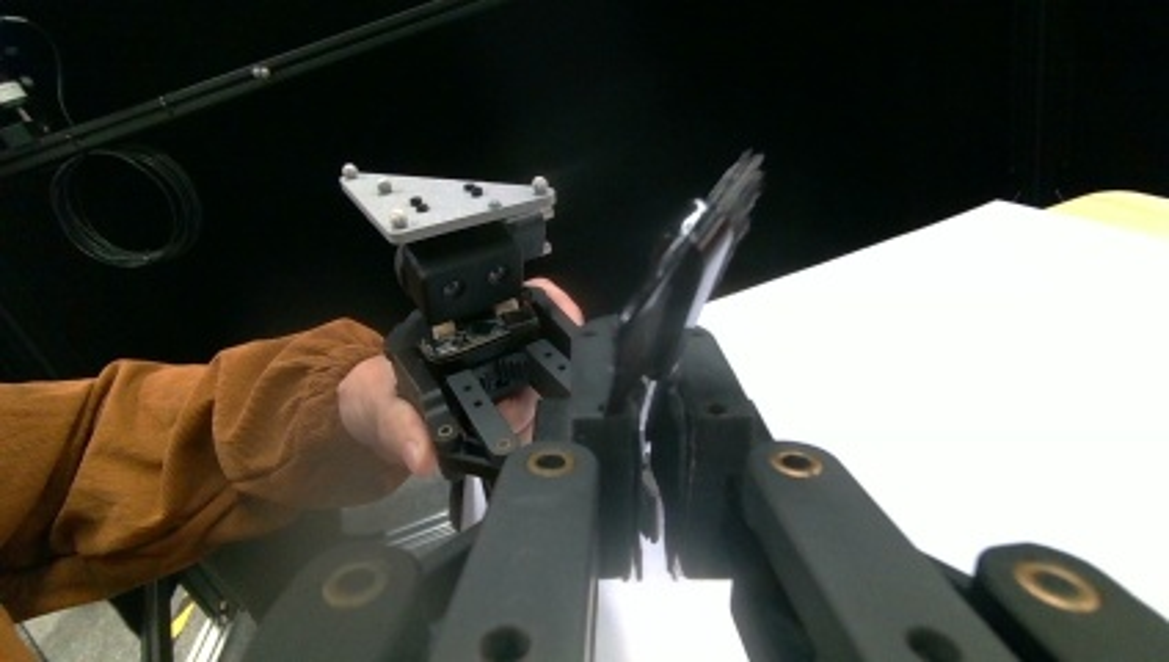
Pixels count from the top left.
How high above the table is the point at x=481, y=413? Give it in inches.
Relative to the table, the height of the point at x=481, y=413 is 5.4 inches.
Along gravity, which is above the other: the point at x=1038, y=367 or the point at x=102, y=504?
Of the point at x=1038, y=367 and the point at x=102, y=504, the point at x=102, y=504 is higher.
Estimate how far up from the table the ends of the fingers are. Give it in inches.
The fingertips are 7.3 inches off the table.
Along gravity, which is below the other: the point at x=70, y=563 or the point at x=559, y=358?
The one that's lower is the point at x=70, y=563.
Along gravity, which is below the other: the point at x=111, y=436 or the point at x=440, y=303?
The one that's lower is the point at x=111, y=436.
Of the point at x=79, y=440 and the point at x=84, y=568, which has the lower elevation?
The one that's lower is the point at x=84, y=568.
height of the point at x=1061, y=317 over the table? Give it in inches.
Measured up from the table, the point at x=1061, y=317 is at 0.0 inches.
